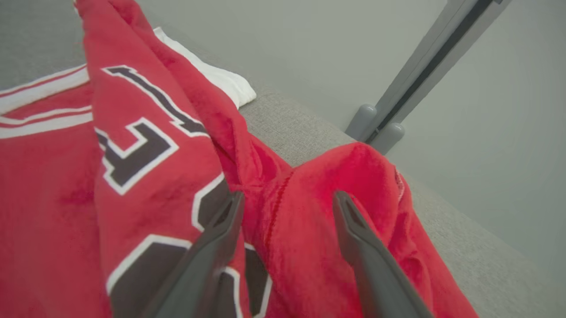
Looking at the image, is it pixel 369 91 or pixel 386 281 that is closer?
pixel 386 281

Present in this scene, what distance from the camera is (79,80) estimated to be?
156 mm

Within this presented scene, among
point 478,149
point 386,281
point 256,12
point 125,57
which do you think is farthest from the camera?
point 256,12

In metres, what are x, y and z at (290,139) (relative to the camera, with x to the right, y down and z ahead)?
(0.007, -0.031, 0.182)

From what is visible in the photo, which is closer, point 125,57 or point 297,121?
point 125,57

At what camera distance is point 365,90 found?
453 millimetres

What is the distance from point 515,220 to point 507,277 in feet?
1.310

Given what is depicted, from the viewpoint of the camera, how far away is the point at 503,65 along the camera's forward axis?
0.307 meters

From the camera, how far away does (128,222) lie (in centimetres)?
7.3

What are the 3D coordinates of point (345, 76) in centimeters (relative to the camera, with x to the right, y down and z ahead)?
(13.2, -21.2, 45.6)

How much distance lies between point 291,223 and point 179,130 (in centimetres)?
6.3

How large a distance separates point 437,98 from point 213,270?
1.544ft

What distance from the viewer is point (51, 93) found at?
0.141m

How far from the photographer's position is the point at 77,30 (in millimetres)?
194

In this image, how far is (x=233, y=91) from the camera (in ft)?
0.605

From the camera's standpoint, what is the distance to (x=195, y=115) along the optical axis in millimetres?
106

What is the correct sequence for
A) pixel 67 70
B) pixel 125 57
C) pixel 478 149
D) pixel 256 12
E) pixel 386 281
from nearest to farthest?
pixel 386 281
pixel 125 57
pixel 67 70
pixel 478 149
pixel 256 12

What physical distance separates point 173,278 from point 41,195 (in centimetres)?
9.4

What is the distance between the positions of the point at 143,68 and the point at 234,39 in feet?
1.741

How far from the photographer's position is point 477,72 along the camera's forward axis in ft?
1.086

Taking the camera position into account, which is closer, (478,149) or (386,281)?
(386,281)

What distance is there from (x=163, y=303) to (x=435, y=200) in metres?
0.224

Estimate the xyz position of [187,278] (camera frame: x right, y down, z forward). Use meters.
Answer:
(-0.027, 0.029, 0.061)
